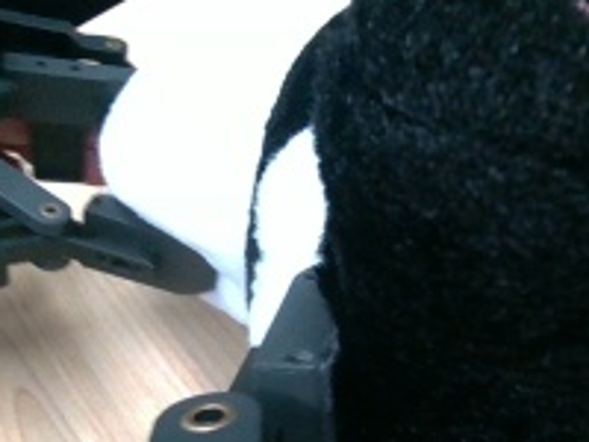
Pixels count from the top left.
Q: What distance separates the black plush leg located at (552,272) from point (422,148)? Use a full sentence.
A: Point (422,148) lies at a distance from the black plush leg located at (552,272) of about 0.6 inches.
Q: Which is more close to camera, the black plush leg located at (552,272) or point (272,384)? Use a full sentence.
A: Between the black plush leg located at (552,272) and point (272,384), the one closer to the camera is the black plush leg located at (552,272).
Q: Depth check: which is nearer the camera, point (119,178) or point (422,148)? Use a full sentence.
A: Looking at point (119,178) and point (422,148), the camera sits closer to point (422,148).
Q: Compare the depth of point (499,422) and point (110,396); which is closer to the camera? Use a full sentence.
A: Looking at point (499,422) and point (110,396), the camera sits closer to point (499,422).
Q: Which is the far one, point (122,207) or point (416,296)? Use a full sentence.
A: When point (122,207) and point (416,296) are compared by camera distance, the farther is point (122,207).
